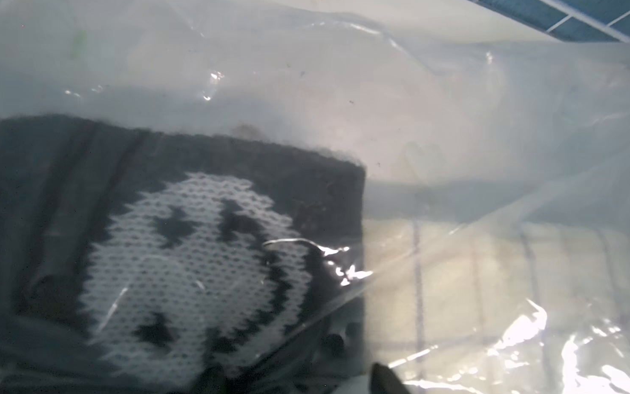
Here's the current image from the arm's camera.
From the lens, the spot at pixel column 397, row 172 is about 178 millimeters away.
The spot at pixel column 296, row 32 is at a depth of 173 millimeters.
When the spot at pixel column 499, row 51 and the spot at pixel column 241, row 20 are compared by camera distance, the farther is the spot at pixel column 499, row 51.
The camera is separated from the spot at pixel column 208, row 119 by 136 millimeters.
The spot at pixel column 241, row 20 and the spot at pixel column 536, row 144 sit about 245 millimeters from each other.
